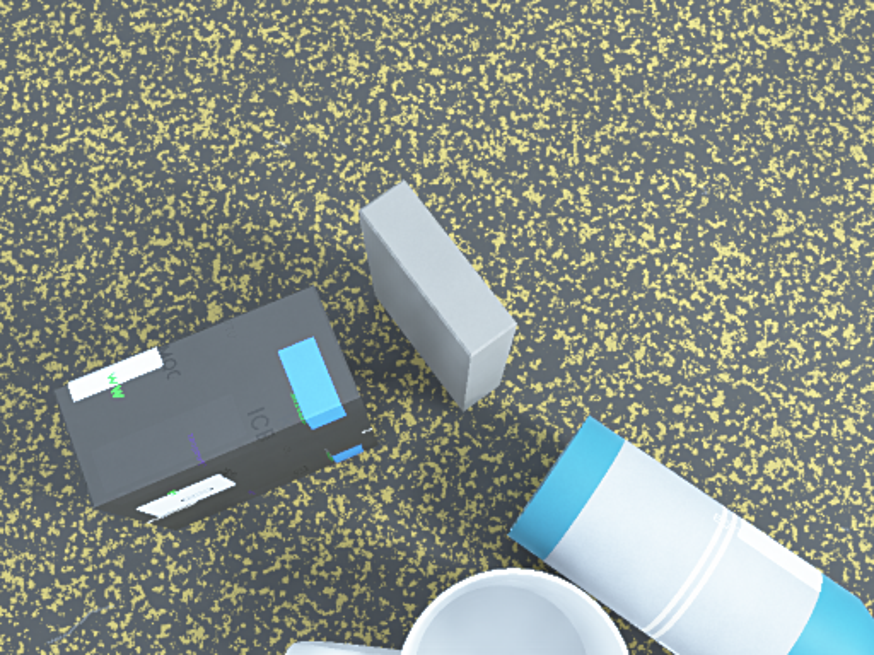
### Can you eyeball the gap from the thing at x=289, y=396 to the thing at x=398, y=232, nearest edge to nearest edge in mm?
24

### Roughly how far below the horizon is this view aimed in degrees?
76

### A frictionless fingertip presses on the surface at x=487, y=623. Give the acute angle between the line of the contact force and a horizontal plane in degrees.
90

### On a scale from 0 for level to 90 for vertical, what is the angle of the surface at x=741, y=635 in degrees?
25

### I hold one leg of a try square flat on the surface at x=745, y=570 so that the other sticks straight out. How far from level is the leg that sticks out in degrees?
73

